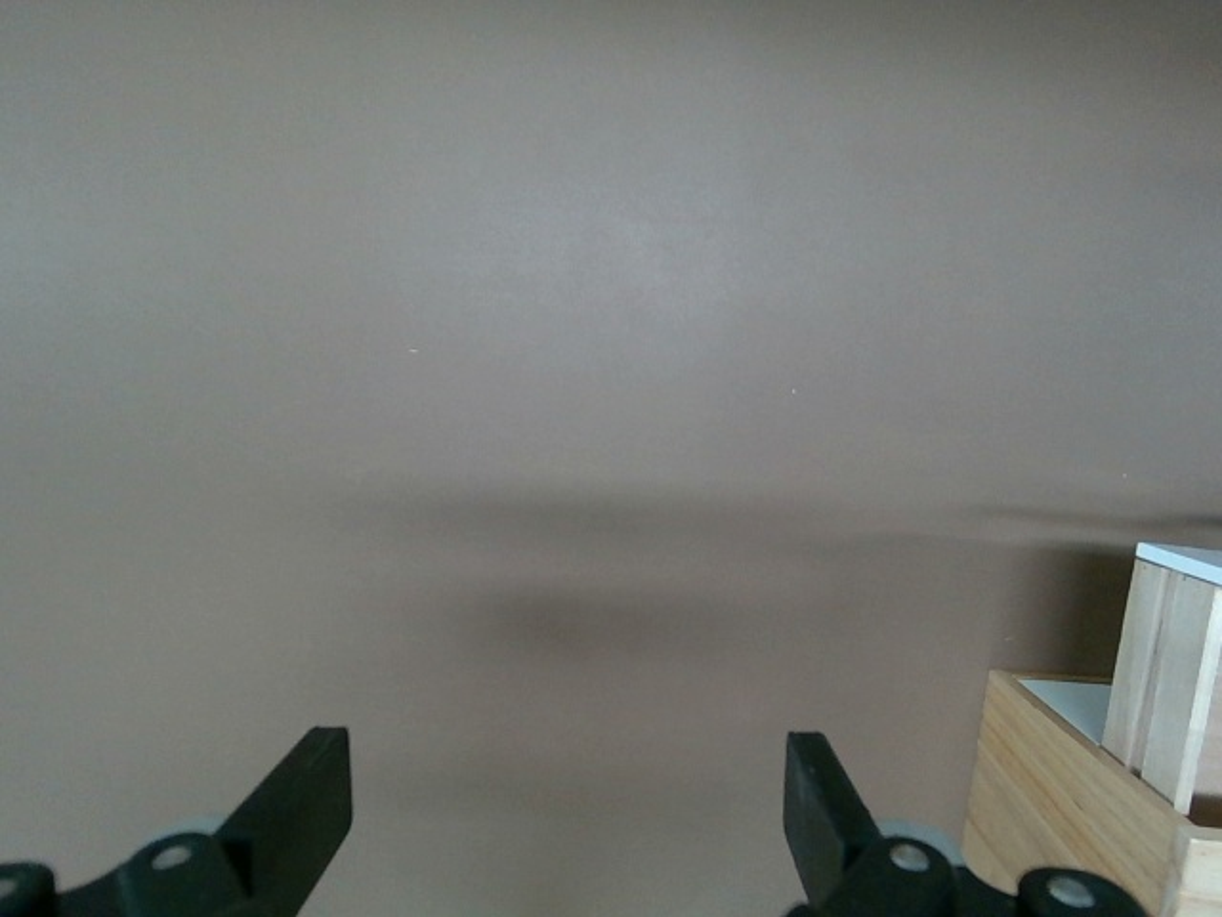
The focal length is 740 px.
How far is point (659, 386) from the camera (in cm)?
53.2
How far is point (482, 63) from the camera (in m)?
0.495
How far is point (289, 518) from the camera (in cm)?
54.8
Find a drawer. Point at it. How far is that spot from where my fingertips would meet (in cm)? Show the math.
Where the fingertips would meet: at (570, 746), depth ≈ 16.4 cm
Drawer: at (1173, 669), depth ≈ 40.5 cm
Forward = object depth - fingertip depth = 40.5 - 16.4 = 24.1 cm
Right of the fingertips ≈ 31.8 cm
Down from the fingertips ≈ 5.0 cm
Distance = sqrt(forward^2 + right^2 + down^2) = sqrt(24.1^2 + 31.8^2 + 5.0^2) = 40.2 cm
